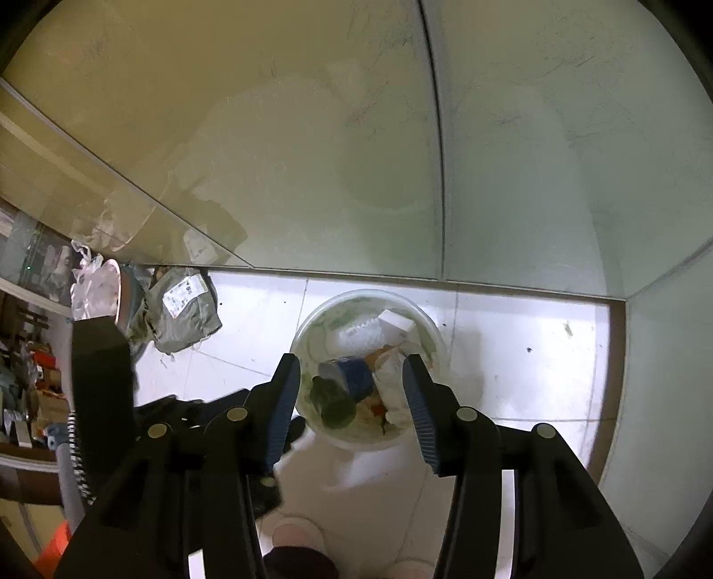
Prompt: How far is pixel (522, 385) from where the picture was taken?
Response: Roughly 370 mm

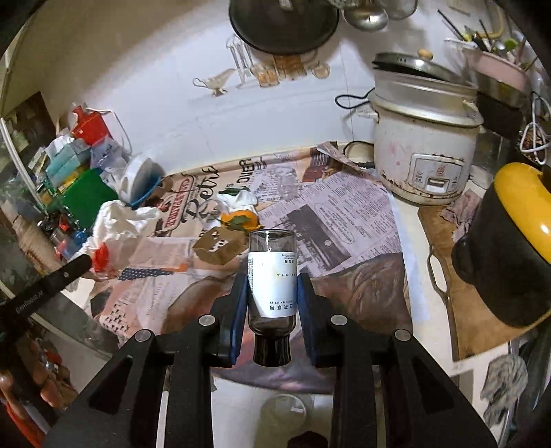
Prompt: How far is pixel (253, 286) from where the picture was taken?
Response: Roughly 110 mm

